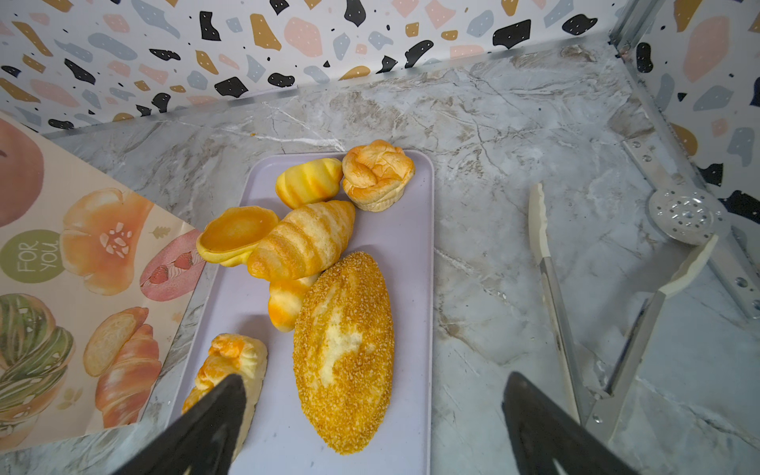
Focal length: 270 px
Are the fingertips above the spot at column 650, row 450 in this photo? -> yes
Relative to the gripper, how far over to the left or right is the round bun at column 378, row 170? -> 0.9 centimeters right
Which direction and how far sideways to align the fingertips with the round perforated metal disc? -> 33.0 centimeters right
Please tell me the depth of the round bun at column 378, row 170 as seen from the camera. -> 32.0 centimeters
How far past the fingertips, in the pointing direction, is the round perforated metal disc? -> 19.3 centimeters
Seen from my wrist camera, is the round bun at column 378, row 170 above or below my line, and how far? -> 0.8 centimeters up
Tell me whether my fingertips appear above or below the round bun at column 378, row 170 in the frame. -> below
